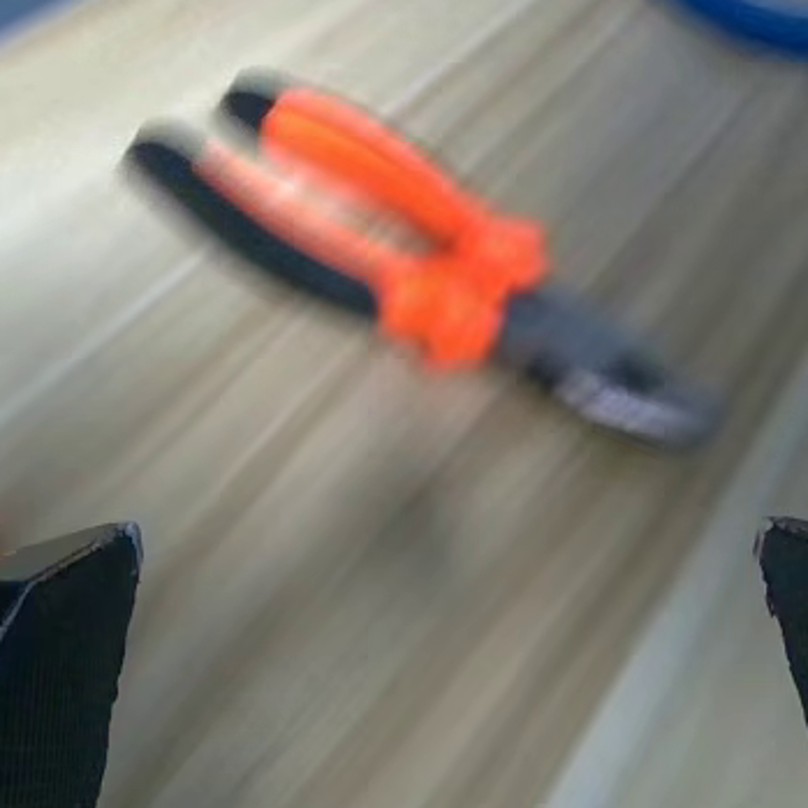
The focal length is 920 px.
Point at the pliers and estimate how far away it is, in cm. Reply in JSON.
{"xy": [468, 295], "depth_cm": 20.7}
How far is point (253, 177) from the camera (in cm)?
24.0
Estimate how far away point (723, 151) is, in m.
0.28
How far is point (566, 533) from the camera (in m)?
0.20
